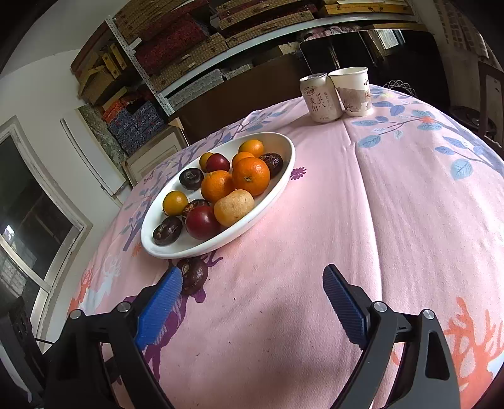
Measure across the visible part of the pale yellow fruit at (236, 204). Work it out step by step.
Physical size ≈ 4.1 cm
Edges: (216, 218), (251, 195)
Size in the image = √((251 − 216)² + (218 − 195)²) = 42 px
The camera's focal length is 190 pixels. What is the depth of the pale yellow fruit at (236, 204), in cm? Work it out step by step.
Distance = focal length × physical size ÷ size in the image = 190 × 4.1 ÷ 42 = 18.5 cm
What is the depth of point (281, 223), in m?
0.20
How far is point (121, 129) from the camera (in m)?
1.21
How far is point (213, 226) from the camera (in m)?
0.20
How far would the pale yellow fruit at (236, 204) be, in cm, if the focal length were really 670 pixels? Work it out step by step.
Distance = focal length × physical size ÷ size in the image = 670 × 4.1 ÷ 42 = 65.4 cm
